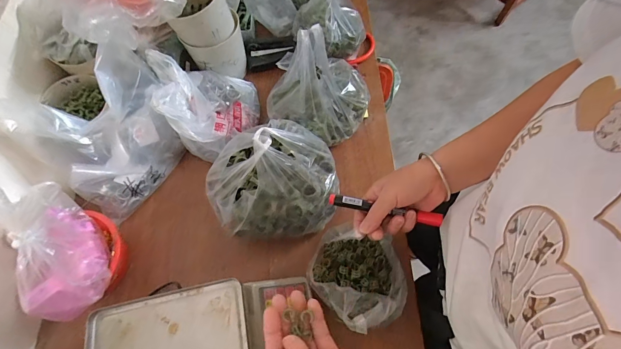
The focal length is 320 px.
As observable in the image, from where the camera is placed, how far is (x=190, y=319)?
0.398 meters

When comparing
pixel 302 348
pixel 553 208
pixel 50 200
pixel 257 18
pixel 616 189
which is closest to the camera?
pixel 616 189

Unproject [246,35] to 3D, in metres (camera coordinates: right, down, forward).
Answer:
(-0.136, -0.298, 0.693)

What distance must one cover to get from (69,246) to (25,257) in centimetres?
6.8

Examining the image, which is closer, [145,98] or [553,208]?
[553,208]

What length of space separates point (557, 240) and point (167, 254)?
0.526 metres

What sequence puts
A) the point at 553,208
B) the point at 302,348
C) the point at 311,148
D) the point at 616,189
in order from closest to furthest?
1. the point at 616,189
2. the point at 553,208
3. the point at 302,348
4. the point at 311,148

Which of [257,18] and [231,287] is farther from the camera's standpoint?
[257,18]

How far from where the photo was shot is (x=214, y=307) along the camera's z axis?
0.398 m

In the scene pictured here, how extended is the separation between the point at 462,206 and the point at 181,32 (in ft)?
1.747

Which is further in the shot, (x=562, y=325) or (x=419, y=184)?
(x=419, y=184)

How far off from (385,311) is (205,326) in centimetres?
23.3

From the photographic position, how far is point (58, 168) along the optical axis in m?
0.508

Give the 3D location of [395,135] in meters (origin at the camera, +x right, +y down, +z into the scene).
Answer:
(0.374, -0.170, 1.433)

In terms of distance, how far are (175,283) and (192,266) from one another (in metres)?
0.036

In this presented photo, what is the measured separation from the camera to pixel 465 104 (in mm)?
1434

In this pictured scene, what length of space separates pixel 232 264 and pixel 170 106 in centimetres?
27.7

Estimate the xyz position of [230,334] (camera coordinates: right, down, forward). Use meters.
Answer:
(-0.095, 0.189, 0.384)

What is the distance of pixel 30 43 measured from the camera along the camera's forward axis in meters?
0.524

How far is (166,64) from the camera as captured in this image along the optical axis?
0.574 meters

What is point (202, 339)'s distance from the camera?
390 millimetres

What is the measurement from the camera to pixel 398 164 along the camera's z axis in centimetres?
135.7

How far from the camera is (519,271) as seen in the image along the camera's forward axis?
0.246 m
